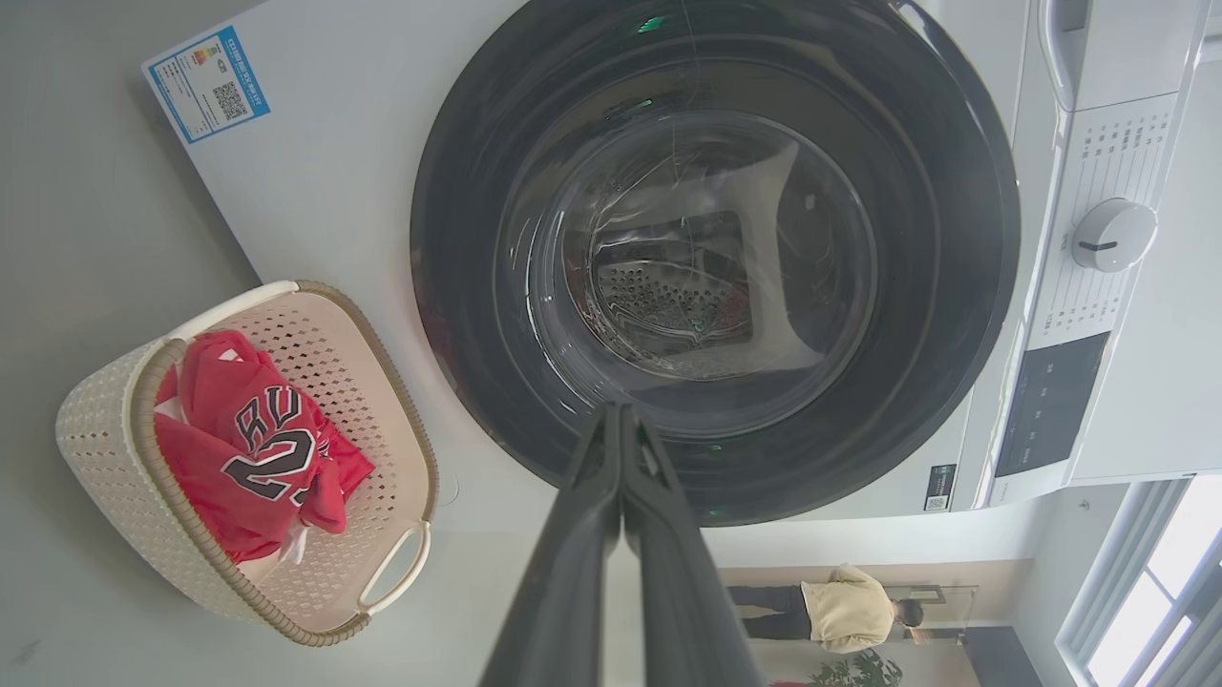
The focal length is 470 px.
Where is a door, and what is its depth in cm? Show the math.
Pixel: (954, 237)
Endpoints: (411, 263), (1017, 263)
Apparent size = 1017 − 411 = 606 px
Physical size ≈ 44.0 cm
Depth = focal length × physical size ÷ apparent size = 470 × 44.0 ÷ 606 = 34.1 cm
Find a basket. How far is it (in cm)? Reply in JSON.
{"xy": [94, 449], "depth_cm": 27.1}
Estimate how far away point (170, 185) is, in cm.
38.7
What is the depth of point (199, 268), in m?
0.408
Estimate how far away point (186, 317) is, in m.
0.396
